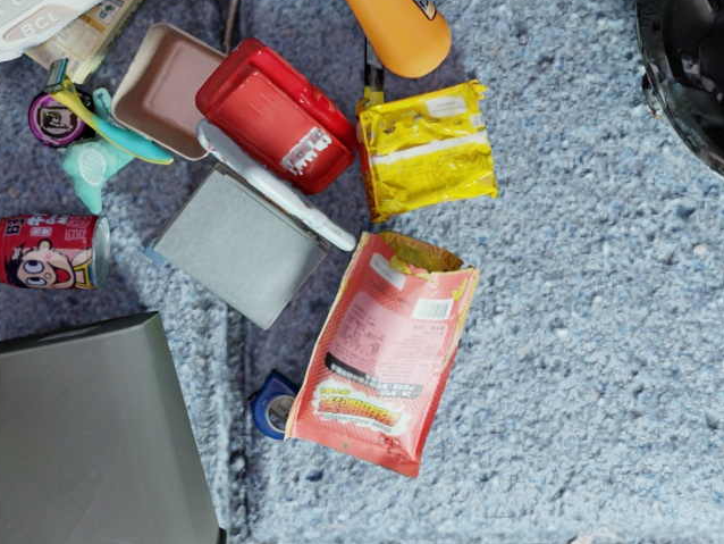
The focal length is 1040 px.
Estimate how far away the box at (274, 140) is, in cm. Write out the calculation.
Edges: (199, 124), (354, 247)
Real size ≈ 16.1 cm
Size in the image = √((354 − 199)² + (247 − 124)²) = 198 px
Distance from the camera = focal length × real size ÷ size in the image = 1040 × 16.1 ÷ 198 = 84.6 cm
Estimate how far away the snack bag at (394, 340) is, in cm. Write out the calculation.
Edges: (419, 240), (350, 455)
Real size ≈ 19.7 cm
Size in the image = √((419 − 350)² + (455 − 240)²) = 226 px
Distance from the camera = focal length × real size ÷ size in the image = 1040 × 19.7 ÷ 226 = 90.7 cm
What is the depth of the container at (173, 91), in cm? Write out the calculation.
Edges: (204, 42), (152, 140)
Real size ≈ 9.5 cm
Size in the image = √((204 − 152)² + (140 − 42)²) = 111 px
Distance from the camera = focal length × real size ÷ size in the image = 1040 × 9.5 ÷ 111 = 89.0 cm
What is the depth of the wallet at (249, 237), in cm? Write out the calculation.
Edges: (182, 207), (298, 291)
Real size ≈ 12.9 cm
Size in the image = √((298 − 182)² + (291 − 207)²) = 143 px
Distance from the camera = focal length × real size ÷ size in the image = 1040 × 12.9 ÷ 143 = 93.8 cm
